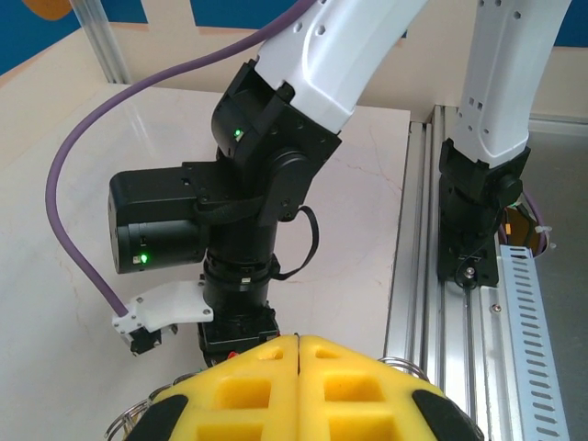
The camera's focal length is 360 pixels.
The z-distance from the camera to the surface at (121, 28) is 78.7 cm.
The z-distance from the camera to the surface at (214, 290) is 28.7 cm.
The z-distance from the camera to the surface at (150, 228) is 22.9 cm.
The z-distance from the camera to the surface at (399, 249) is 49.1 cm.
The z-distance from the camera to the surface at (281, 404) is 6.1 cm.
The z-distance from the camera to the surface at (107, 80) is 85.9 cm.
